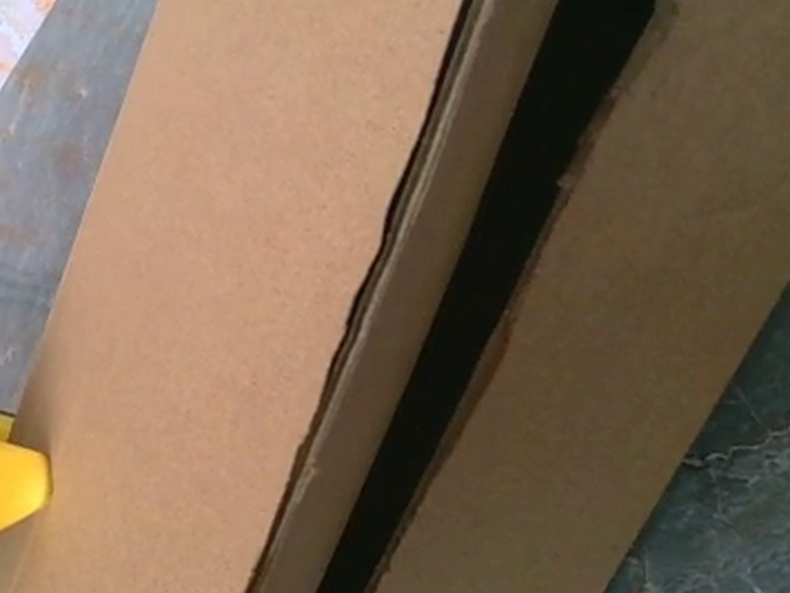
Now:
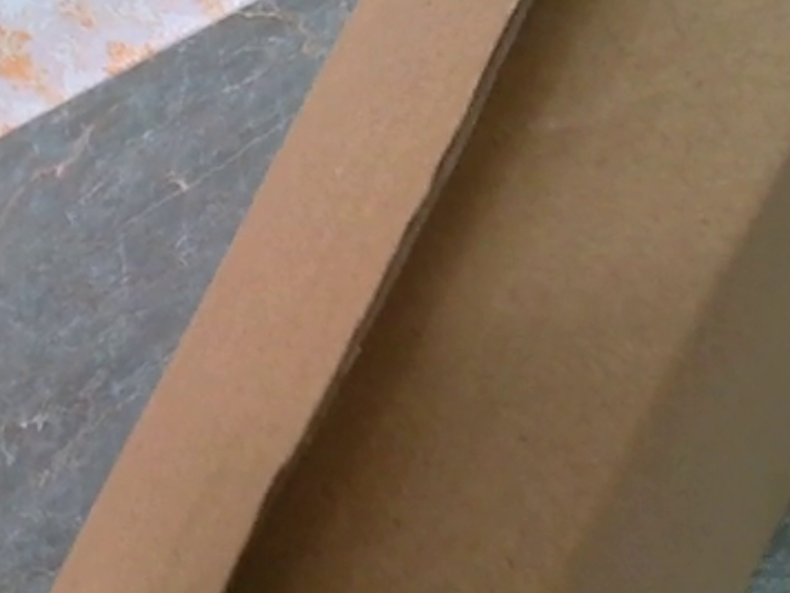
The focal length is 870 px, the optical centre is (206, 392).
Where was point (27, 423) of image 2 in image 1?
[5, 360]
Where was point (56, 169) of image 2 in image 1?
[11, 130]
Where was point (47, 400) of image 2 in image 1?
[15, 334]
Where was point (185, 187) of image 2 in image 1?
[86, 94]
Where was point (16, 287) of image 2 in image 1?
out of view
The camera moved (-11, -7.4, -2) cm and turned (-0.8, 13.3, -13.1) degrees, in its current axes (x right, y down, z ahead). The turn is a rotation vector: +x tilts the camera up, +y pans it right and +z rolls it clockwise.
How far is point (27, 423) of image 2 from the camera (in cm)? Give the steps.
Same point in image 1: (5, 360)
Lens distortion: small
Without the rotation = (5, 360) rotated by (0.8, -13.3, 13.1) degrees = (-207, 272)
Parallax in x = -207 − 27 = -234 px
Pixels from centre = -207 − 206 = -413 px
Depth = (focal length × move right − pixels from centre × move ahead) ÷ parallax = (870 × (-11) − (-413) × (-2)) ÷ (-234) = (-9570 − 826) ÷ (-234) = -10396 ÷ (-234) = 44.4 cm
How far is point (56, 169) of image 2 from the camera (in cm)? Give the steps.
Same point in image 1: (11, 130)
Lens distortion: small
Without the rotation = (11, 130) rotated by (0.8, -13.3, 13.1) degrees = (-142, 32)
Parallax in x = -142 − 56 = -198 px
Pixels from centre = -142 − 206 = -348 px
Depth = (focal length × move right − pixels from centre × move ahead) ÷ parallax = (870 × (-11) − (-348) × (-2)) ÷ (-198) = (-9570 − 696) ÷ (-198) = -10266 ÷ (-198) = 51.8 cm
